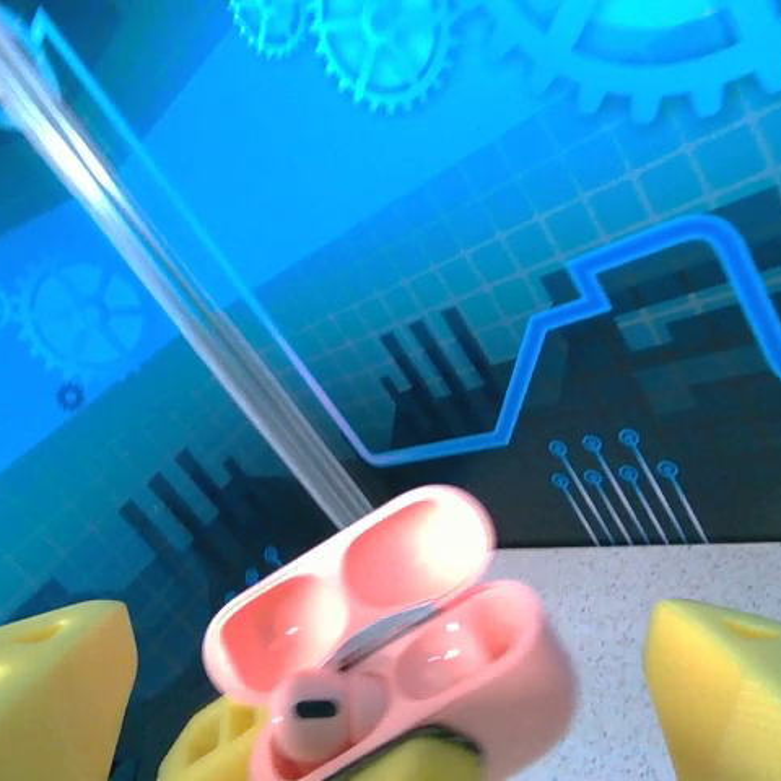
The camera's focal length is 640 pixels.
alignment offset from the gripper axis to the coral earbud at (x=327, y=708)	left by 0.01 meters / down by 0.03 meters
fingertips to the coral earbud at (x=327, y=708) along approach axis	0.01 meters
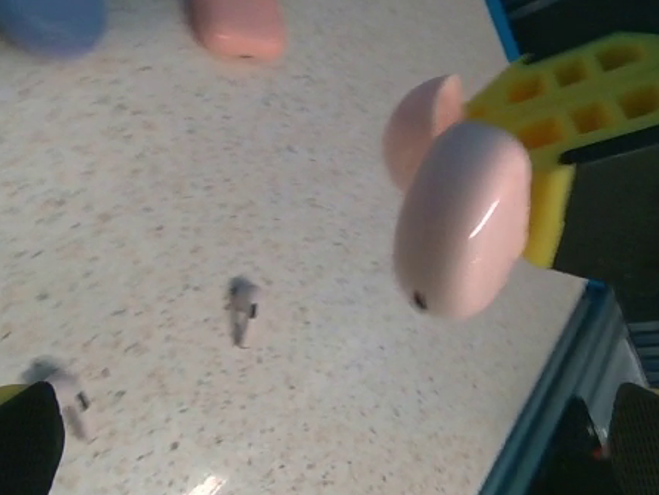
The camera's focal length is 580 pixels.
alignment offset from the gripper axis to the pale pink case at (x=237, y=21)	left by 0.06 meters / up by 0.02 meters
fingertips to the pale pink case at (x=237, y=21) along approach axis	0.26 meters
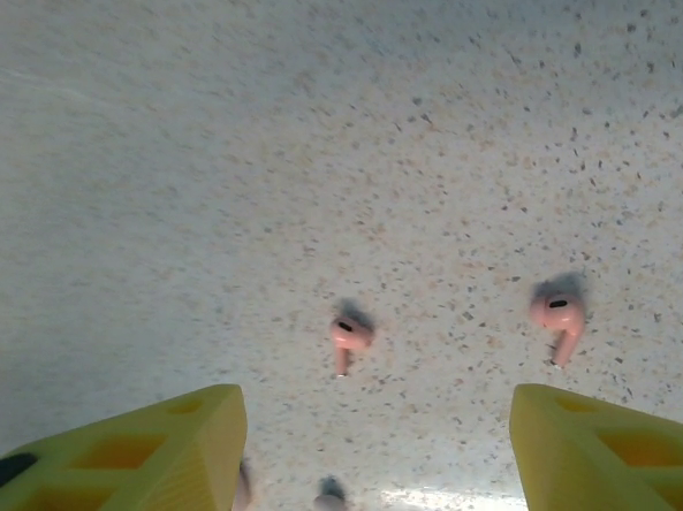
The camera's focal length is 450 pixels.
fingertips to the tiny earbud at (x=559, y=312) along approach axis	0.08 meters
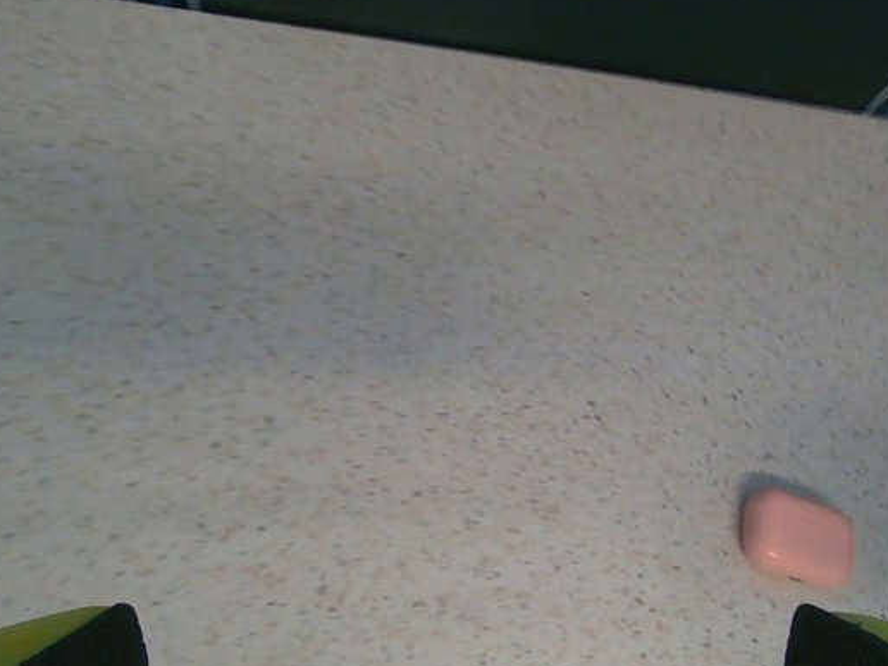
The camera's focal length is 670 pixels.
fingertips to the pink case at (x=794, y=537) along approach axis	0.21 meters
